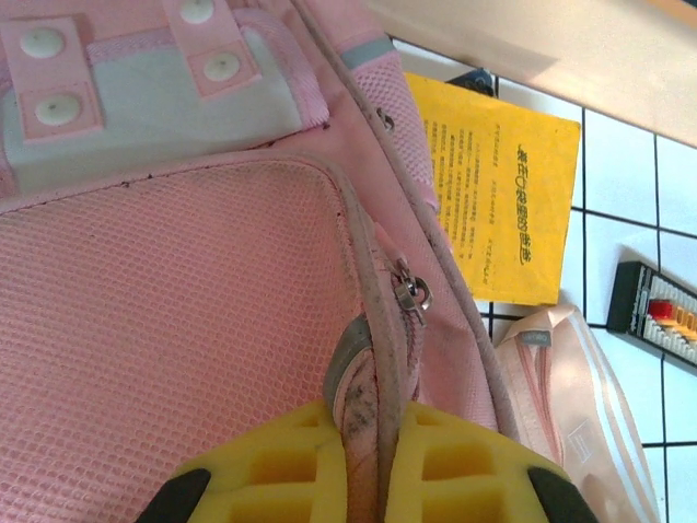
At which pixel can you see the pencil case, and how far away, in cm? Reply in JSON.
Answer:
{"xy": [564, 381], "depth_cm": 31.9}

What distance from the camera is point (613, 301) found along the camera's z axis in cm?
37.9

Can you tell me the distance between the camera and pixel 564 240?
1.092 ft

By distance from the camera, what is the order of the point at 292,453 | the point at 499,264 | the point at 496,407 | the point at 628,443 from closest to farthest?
1. the point at 292,453
2. the point at 496,407
3. the point at 499,264
4. the point at 628,443

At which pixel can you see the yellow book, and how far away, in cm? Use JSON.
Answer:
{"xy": [502, 185], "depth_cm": 30.9}

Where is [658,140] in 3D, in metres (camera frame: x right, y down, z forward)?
(0.311, -0.122, 0.432)

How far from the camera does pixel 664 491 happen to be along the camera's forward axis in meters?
0.38

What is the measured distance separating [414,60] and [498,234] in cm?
14.5

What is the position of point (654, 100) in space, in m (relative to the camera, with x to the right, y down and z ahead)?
(0.270, -0.142, 0.380)

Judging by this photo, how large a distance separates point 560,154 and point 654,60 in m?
0.10

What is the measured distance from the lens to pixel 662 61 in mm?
332

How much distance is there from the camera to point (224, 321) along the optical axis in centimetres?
12.9

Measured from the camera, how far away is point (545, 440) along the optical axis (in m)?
0.31

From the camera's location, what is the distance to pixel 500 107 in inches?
12.06

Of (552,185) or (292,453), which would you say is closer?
(292,453)

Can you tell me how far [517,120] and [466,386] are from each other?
0.866ft

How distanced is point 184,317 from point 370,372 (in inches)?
2.97

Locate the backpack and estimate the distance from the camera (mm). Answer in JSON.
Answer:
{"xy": [163, 327], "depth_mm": 129}

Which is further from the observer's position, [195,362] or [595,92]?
[595,92]

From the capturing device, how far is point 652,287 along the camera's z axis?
380mm
